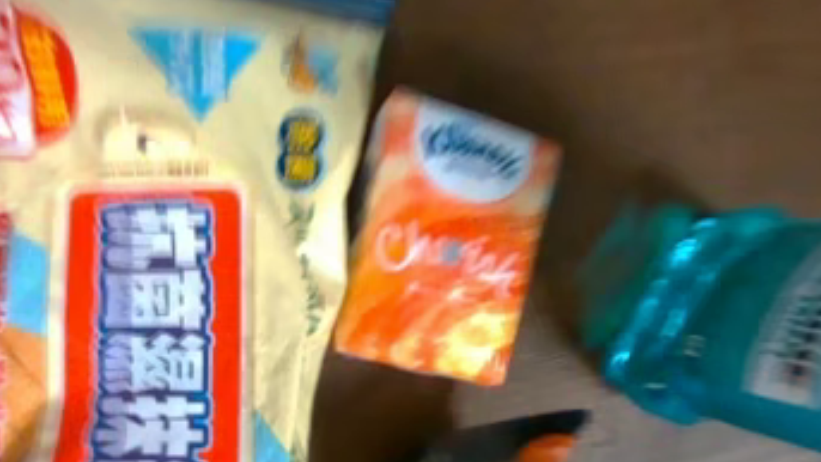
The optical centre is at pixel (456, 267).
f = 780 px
Along the camera axes (x right, y down, z forward), how far is the packet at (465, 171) from the camera in each direction? Give signed values in inches. (0.1, -1.1, 8.7)
